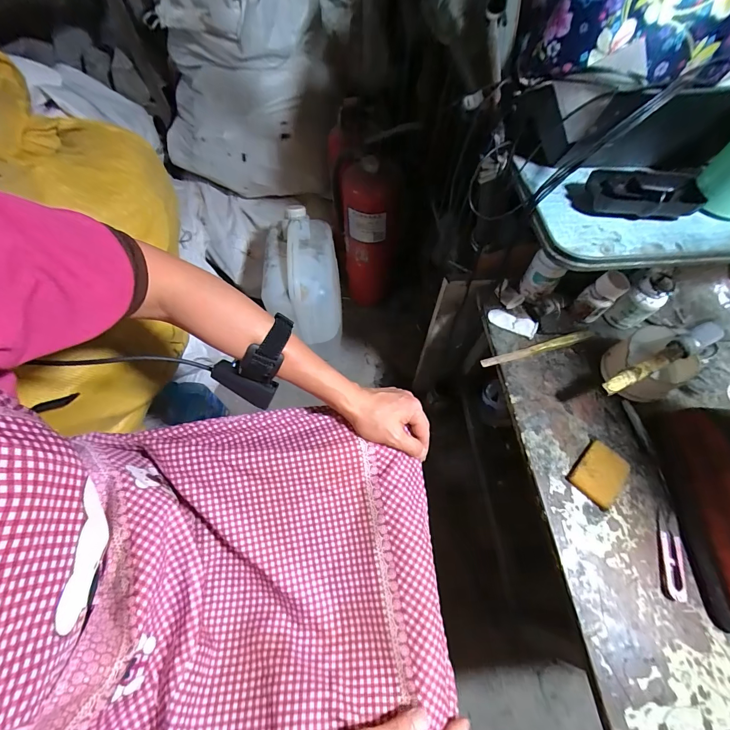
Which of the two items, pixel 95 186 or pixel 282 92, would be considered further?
pixel 282 92

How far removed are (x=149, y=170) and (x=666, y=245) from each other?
0.715m

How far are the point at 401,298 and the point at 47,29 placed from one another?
1.140 metres

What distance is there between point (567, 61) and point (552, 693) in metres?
0.956

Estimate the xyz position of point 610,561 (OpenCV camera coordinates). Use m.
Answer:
(0.279, 0.223, 0.397)

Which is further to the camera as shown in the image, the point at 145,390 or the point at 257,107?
the point at 257,107

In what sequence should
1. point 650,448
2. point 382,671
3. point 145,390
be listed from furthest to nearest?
point 145,390 → point 650,448 → point 382,671

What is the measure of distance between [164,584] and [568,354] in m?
0.578

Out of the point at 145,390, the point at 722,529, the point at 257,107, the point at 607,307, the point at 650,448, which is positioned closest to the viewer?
the point at 722,529

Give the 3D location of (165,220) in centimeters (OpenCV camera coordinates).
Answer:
(-32.5, -23.5, 57.0)

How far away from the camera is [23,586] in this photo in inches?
7.25

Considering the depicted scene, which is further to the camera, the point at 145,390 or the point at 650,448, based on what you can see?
the point at 145,390

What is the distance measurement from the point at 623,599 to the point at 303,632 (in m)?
0.344

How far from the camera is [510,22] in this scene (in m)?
0.334

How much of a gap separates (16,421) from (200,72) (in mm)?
913

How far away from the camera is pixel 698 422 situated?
1.387ft

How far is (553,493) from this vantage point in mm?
431

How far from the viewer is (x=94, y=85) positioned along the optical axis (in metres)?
0.800

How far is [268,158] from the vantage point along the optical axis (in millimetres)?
853

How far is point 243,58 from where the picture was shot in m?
0.732

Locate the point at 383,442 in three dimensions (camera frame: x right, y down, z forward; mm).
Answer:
(20, 85, 382)

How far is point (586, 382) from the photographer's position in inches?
19.83

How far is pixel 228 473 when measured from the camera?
366 mm
